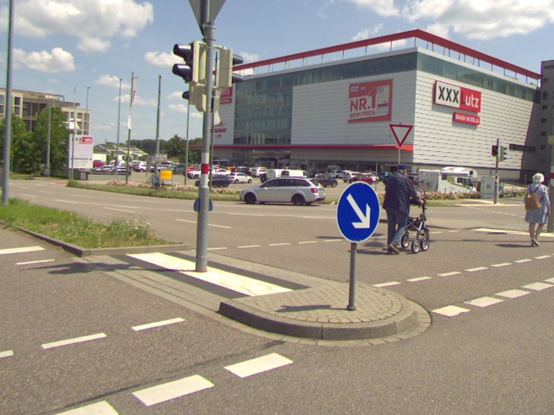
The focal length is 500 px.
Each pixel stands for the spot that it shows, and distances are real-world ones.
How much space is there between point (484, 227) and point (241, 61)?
374 inches

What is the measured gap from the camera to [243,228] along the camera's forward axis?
13259 mm

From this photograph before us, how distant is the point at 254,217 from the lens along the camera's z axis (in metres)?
17.0

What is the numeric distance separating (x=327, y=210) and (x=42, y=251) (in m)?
13.6

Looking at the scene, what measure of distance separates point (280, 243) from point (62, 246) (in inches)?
160

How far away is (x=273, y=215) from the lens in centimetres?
1756

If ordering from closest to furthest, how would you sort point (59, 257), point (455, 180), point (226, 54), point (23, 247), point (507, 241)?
point (226, 54) < point (59, 257) < point (23, 247) < point (507, 241) < point (455, 180)

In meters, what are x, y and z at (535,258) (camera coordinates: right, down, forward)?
(4.51, 0.84, 8.72)

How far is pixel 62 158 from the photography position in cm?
7440

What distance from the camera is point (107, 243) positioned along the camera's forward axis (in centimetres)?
912

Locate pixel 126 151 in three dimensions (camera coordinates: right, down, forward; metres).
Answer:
(-15.20, -5.47, 51.03)

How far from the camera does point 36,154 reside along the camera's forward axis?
7084cm

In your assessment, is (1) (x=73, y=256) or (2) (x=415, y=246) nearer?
(1) (x=73, y=256)

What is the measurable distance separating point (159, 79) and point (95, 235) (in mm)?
37080

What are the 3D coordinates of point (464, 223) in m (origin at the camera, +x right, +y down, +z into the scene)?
(5.49, 0.45, 14.66)

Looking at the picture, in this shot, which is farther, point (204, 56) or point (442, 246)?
point (442, 246)

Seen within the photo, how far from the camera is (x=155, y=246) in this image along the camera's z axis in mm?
9073

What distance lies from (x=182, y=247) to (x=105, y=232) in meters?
2.04

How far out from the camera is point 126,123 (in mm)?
49879

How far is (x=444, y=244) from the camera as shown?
10507 mm

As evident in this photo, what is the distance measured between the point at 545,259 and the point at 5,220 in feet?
38.4

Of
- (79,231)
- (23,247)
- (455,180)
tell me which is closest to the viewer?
(23,247)

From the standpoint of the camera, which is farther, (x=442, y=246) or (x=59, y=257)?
(x=442, y=246)
